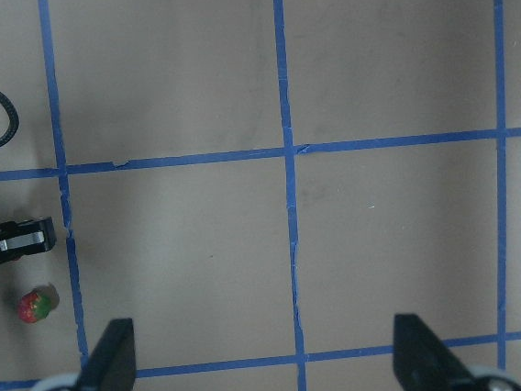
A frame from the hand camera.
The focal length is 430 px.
the strawberry offset left or right (m; positive means right): -0.216
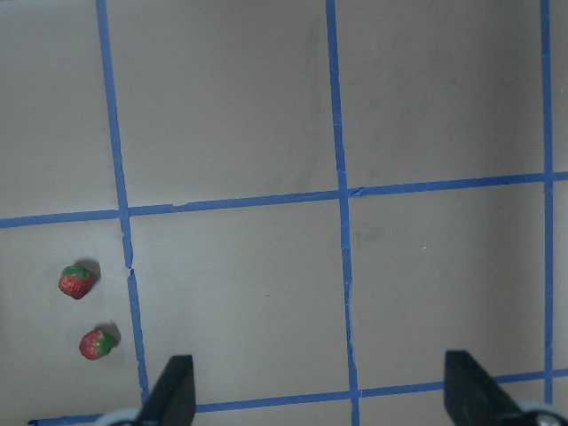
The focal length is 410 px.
the strawberry at pixel <77, 280> offset left or right (m; use signs: + is right): -0.233
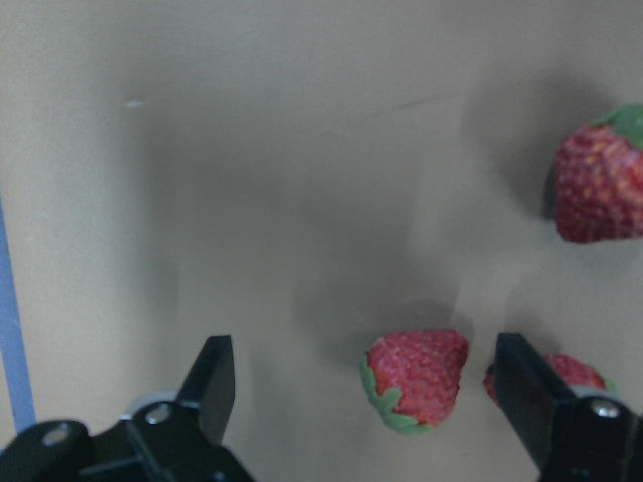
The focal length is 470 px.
the strawberry at pixel <409, 372> offset left or right (m; count right as positive): 0.012
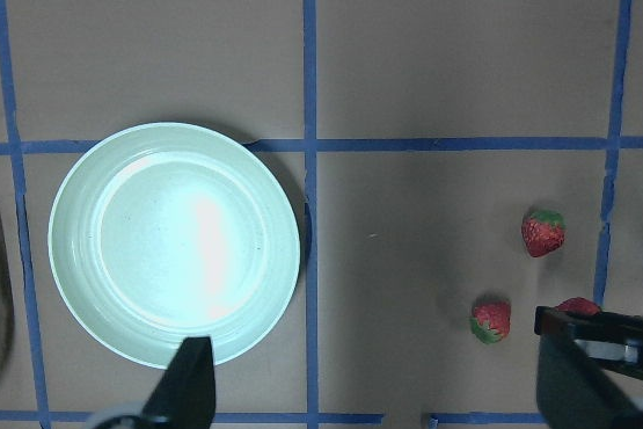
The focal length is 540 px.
the strawberry at pixel <543, 227> offset left or right (m; count right as positive): 0.139
